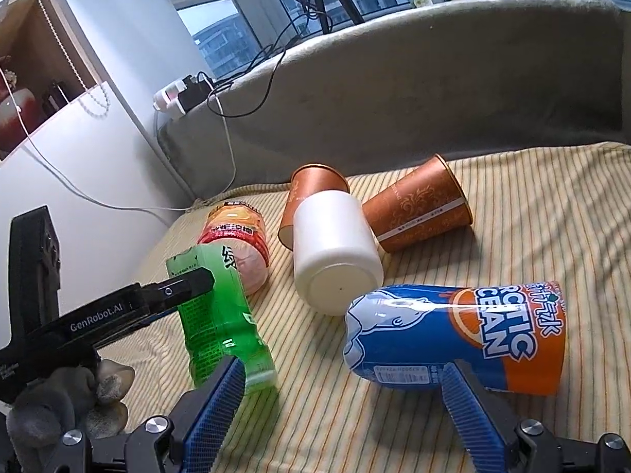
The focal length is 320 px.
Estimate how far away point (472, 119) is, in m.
0.36
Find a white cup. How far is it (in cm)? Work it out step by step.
Position in the image: (337, 266)
Endpoints: (294, 264), (374, 240)
Size in pixels = √((374 − 294)² + (264 − 240)²) = 84 px
Physical size ≈ 6.4 cm
Distance = focal length × physical size / size in pixels = 320 × 6.4 / 84 = 24.4 cm
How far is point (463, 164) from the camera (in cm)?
34.5
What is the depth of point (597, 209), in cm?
21.5
